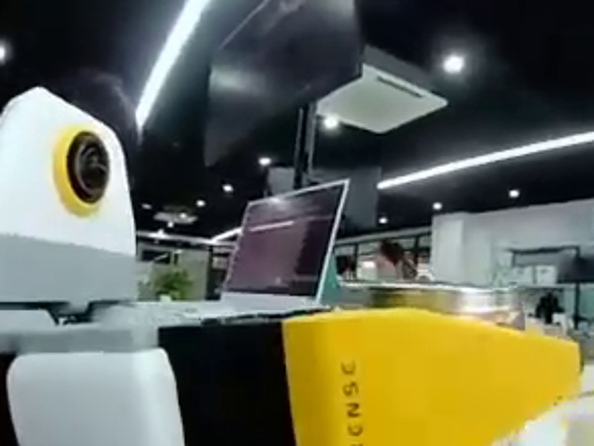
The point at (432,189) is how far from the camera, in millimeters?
Approximately 5722 mm.

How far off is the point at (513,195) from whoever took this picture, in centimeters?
533.9 cm, roughly.

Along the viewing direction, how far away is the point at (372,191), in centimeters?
215.4 cm.

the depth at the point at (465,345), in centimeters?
Roughly 5.6 cm.

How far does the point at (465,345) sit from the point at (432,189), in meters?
About 5.978 m apart.

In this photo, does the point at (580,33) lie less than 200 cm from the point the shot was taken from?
no

